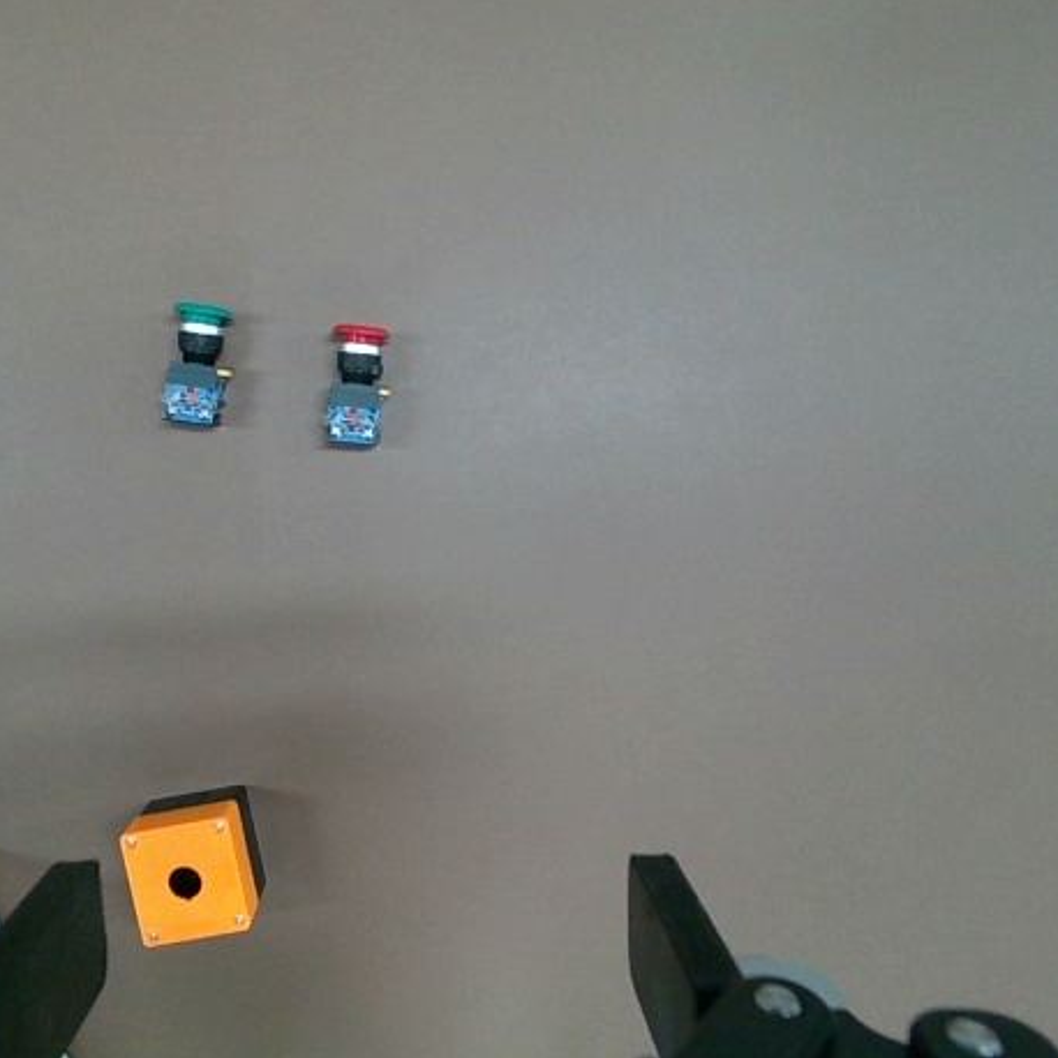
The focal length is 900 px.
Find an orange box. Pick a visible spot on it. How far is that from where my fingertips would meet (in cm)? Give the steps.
Where the fingertips would meet: at (367, 874), depth ≈ 16.4 cm
Orange box: at (192, 858), depth ≈ 57.5 cm
Forward = object depth - fingertip depth = 57.5 - 16.4 = 41.1 cm
Right of the fingertips ≈ -14.0 cm
Down from the fingertips ≈ 14.0 cm
Distance = √(forward² + right² + down²) = √(41.1² + (-14.0)² + 14.0²) = 45.6 cm
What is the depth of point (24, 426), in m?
0.614
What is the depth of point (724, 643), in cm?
63.0
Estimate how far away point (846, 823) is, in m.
0.643
